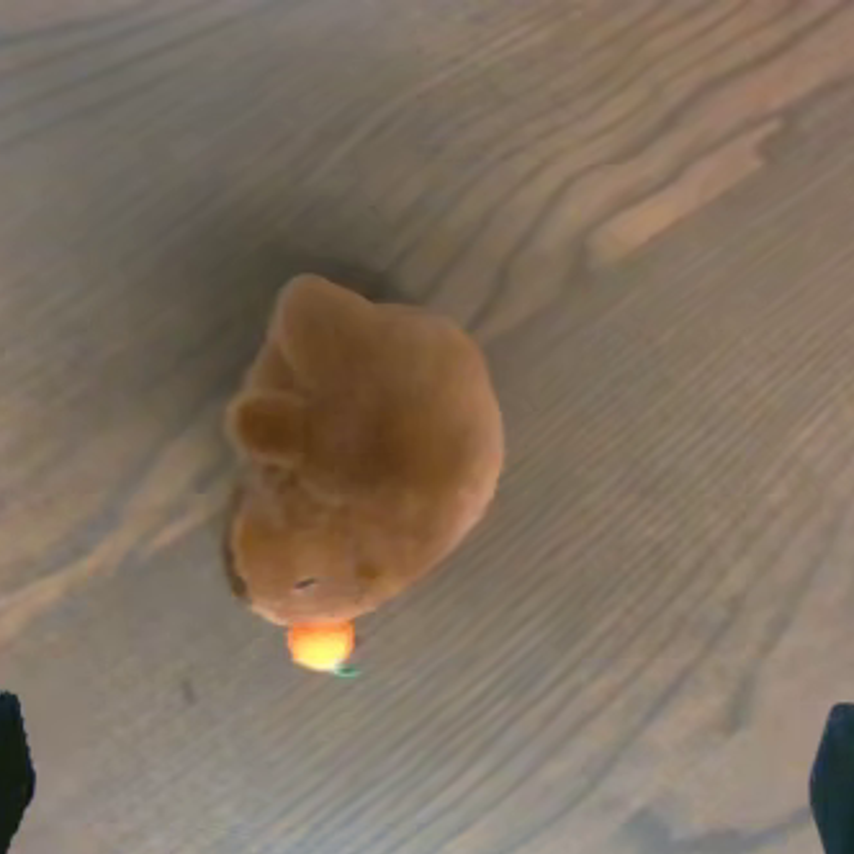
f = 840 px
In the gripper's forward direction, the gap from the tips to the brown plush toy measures 6.8 in.
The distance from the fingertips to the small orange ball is 7.5 in.
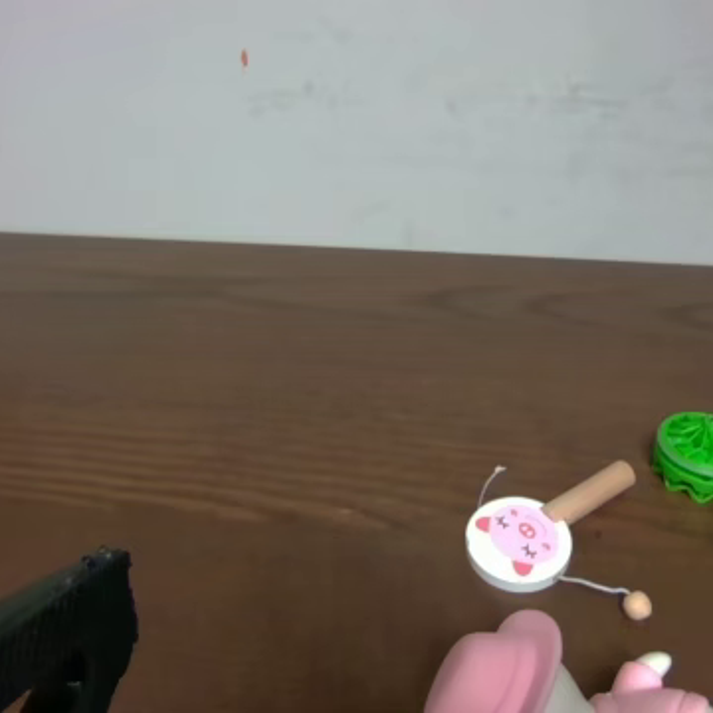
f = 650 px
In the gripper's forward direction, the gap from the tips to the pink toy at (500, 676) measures 2.6 in.
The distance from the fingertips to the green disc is 11.2 in.
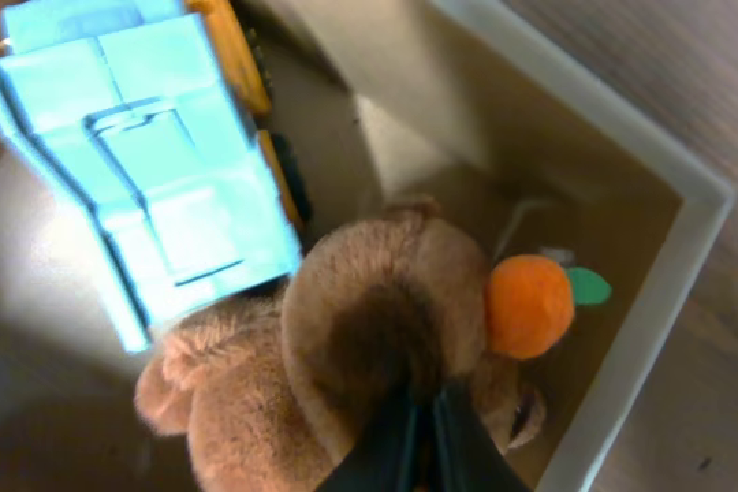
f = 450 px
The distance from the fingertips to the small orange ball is 1.2 in.
